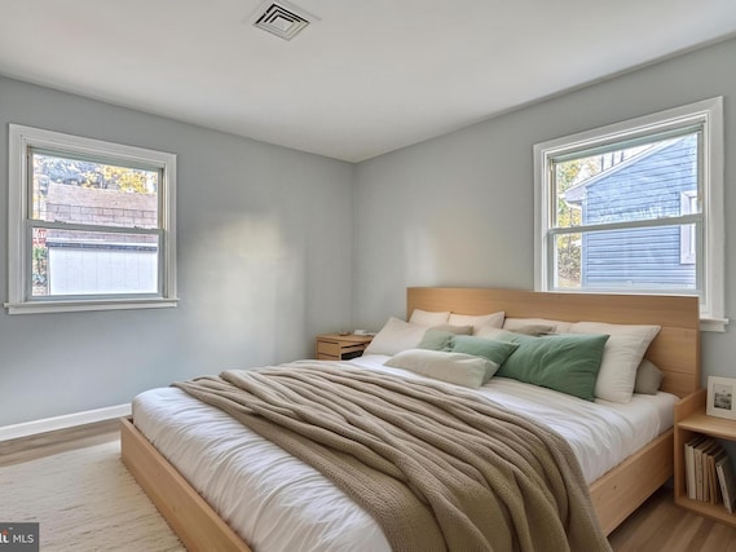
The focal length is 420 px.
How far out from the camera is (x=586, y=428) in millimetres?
1850

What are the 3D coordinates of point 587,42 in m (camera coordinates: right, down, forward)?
(1.24, -1.33, 2.40)

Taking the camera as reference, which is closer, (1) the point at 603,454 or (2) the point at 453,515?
(2) the point at 453,515

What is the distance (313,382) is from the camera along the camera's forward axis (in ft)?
7.40

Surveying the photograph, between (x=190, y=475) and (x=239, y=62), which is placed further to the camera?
(x=239, y=62)

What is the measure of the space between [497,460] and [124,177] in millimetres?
3420

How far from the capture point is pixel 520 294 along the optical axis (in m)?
3.24

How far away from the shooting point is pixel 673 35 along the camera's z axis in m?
2.34

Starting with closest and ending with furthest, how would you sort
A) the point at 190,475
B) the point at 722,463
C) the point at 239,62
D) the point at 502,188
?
the point at 190,475
the point at 722,463
the point at 239,62
the point at 502,188

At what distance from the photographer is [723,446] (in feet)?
7.76

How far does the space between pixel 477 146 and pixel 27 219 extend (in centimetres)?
350

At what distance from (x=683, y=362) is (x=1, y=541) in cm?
346

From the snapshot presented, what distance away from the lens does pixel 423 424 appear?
1653 millimetres

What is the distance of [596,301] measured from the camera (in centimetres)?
281

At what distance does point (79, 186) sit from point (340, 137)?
2215 millimetres

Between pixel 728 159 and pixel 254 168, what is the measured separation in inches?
141

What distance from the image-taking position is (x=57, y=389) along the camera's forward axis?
305 cm

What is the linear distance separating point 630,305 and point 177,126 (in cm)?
372

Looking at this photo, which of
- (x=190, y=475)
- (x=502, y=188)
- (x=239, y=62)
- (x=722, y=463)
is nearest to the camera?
(x=190, y=475)

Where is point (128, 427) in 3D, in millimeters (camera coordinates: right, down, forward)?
(-1345, 850, 2348)

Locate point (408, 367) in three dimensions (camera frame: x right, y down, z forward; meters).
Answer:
(0.27, 0.62, 2.83)

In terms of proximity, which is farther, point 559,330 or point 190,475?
point 559,330

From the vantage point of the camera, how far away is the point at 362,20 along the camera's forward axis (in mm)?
2213
